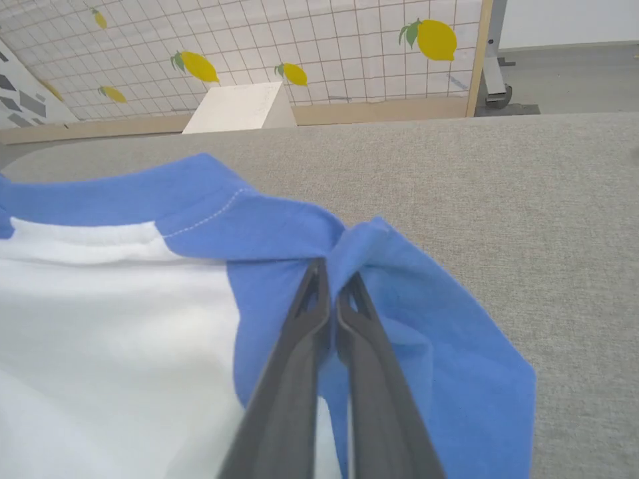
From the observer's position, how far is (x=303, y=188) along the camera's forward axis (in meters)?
0.296

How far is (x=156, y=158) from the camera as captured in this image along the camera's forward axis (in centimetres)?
38.6

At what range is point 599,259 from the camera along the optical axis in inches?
8.21

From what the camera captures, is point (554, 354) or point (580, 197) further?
point (580, 197)

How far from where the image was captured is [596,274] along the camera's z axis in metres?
0.203

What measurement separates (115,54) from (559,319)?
3.667ft

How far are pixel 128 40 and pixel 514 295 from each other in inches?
40.75

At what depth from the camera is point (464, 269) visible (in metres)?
0.222

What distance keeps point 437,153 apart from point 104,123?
1224mm

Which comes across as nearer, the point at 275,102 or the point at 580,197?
the point at 580,197

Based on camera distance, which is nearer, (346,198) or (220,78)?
(346,198)

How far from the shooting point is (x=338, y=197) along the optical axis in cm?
28.2

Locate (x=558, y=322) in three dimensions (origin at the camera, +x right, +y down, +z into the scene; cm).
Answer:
(14.2, 4.9, 19.3)

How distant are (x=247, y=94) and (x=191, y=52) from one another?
6.89 inches

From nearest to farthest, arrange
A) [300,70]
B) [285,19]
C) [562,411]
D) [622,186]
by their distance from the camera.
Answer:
[562,411] < [622,186] < [285,19] < [300,70]

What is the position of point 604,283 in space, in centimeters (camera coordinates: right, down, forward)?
(17.8, 2.8, 19.9)

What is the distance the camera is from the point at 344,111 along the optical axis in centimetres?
88.0

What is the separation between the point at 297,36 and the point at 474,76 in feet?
1.339

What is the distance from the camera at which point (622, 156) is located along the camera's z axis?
252 mm

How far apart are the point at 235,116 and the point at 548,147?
27.52 inches

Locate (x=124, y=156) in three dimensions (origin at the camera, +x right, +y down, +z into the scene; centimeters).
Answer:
(-24.6, -10.6, 41.1)

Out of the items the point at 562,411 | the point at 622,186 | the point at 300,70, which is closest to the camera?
the point at 562,411

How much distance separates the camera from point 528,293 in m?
0.205
